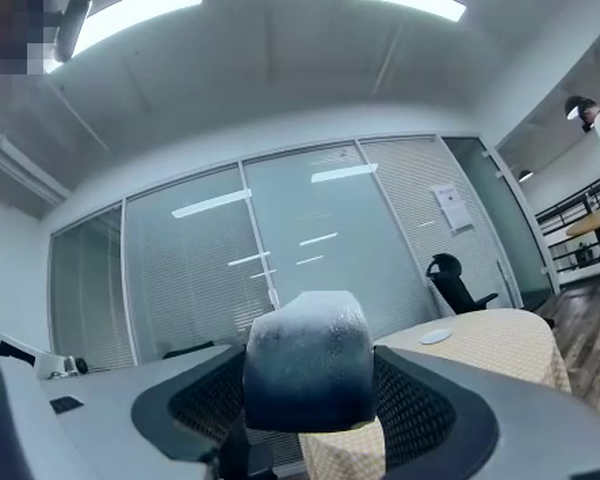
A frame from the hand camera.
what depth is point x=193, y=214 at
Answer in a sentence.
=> Point x=193, y=214 lies at roughly 1.49 meters from the camera.
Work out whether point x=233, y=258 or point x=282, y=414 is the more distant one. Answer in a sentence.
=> Given point x=233, y=258 and point x=282, y=414, the farther one from the lens is point x=233, y=258.
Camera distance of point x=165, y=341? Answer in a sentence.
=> In this image, the depth of point x=165, y=341 is roughly 1.18 meters.
